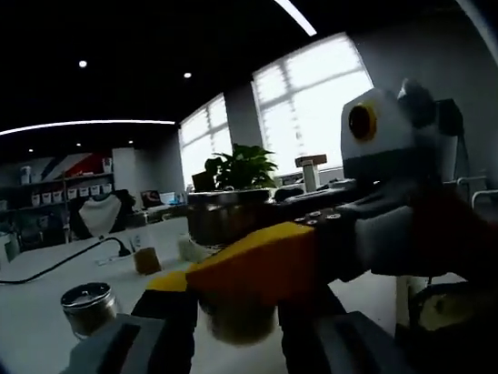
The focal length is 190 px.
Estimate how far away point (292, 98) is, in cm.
236.1
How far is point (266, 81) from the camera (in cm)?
260.0
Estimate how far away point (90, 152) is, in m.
3.92
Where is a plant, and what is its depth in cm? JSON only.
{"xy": [245, 168], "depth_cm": 95.6}
